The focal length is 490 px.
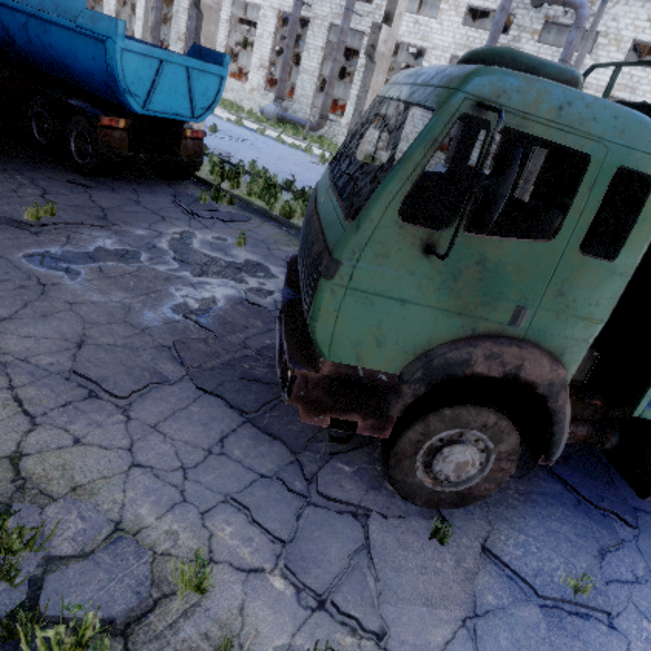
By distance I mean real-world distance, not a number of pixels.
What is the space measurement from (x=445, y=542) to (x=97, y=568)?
2686 mm

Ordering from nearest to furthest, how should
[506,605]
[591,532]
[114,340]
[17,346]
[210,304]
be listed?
[506,605], [591,532], [17,346], [114,340], [210,304]

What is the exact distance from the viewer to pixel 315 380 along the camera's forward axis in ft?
12.8

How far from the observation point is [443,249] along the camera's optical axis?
11.3 ft

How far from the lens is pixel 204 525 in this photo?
3.96 metres

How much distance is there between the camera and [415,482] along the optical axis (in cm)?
453

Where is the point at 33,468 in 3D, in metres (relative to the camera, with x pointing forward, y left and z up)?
(4.08, 2.30, -1.13)

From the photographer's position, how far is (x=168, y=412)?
5.06 metres

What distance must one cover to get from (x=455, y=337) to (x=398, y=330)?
18.1 inches

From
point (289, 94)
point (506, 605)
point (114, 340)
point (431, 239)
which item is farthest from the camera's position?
point (289, 94)

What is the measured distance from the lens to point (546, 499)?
17.3 ft

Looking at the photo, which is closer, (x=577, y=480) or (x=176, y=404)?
(x=176, y=404)

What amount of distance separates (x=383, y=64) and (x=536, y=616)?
11.8 meters

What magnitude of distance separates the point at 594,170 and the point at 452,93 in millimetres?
1133

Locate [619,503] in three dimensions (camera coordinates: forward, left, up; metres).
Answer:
(5.44, -3.41, -2.06)

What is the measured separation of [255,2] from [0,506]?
39689 millimetres

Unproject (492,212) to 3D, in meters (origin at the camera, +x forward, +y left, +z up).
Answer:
(2.93, -1.02, 0.68)

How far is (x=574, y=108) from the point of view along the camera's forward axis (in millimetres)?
3134

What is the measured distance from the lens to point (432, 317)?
12.1ft

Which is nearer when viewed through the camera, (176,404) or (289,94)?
(176,404)

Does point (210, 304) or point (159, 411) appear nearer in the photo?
point (159, 411)

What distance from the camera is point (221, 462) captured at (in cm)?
462

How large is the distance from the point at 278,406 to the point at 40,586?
2726 millimetres
